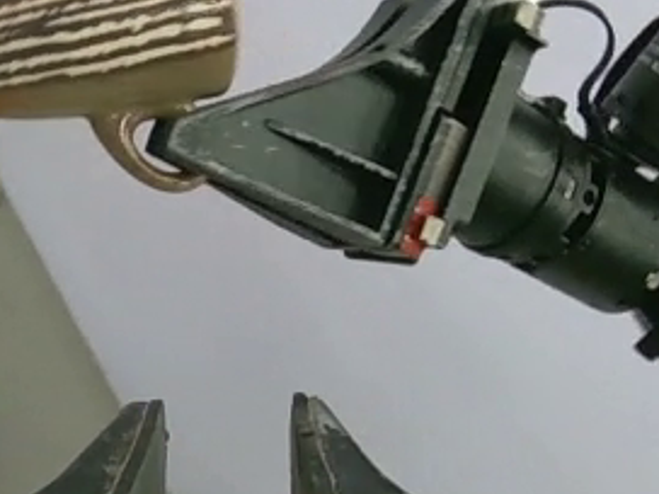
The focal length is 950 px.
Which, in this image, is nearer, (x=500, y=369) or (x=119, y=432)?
(x=119, y=432)

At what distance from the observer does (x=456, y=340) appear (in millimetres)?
820

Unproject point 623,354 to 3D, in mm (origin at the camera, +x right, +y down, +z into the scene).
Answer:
(236, 89, 795)

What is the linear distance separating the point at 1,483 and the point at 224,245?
0.337 meters

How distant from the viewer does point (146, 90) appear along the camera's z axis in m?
0.291

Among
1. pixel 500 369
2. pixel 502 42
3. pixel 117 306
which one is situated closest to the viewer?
pixel 502 42

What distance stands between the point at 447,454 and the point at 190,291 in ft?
0.882

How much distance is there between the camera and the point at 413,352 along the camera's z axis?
82.6cm

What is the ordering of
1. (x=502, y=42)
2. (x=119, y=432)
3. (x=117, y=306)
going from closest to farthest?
(x=119, y=432), (x=502, y=42), (x=117, y=306)

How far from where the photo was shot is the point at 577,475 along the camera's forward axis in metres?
0.803

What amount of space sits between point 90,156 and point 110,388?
223 mm

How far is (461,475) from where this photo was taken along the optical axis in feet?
2.691

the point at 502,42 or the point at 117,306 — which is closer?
the point at 502,42

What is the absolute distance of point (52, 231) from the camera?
0.879 meters

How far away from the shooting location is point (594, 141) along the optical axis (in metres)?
0.372

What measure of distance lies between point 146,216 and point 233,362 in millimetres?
157

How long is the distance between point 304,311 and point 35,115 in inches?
22.34

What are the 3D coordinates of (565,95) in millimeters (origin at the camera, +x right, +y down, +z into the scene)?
(191, -123, 810)

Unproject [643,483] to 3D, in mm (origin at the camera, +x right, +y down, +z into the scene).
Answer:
(254, 194, 794)

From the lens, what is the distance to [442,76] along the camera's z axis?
1.086 ft

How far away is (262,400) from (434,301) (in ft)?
0.582

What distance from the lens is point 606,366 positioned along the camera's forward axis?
2.619 feet

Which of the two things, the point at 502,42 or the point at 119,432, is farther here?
the point at 502,42
